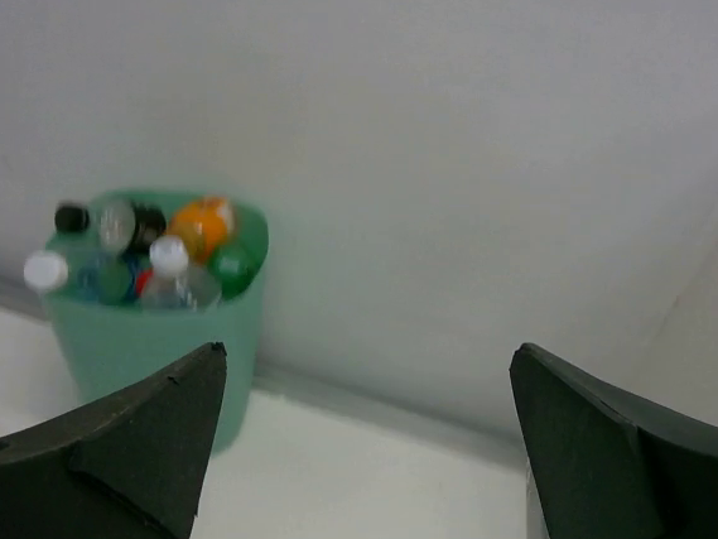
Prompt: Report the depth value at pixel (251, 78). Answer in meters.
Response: 0.543

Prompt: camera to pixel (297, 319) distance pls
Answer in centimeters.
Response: 71.2

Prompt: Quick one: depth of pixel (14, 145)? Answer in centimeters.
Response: 67.8

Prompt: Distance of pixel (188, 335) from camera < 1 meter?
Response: yes

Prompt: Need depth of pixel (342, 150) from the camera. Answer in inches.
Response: 22.1

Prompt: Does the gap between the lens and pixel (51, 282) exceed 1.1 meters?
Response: no

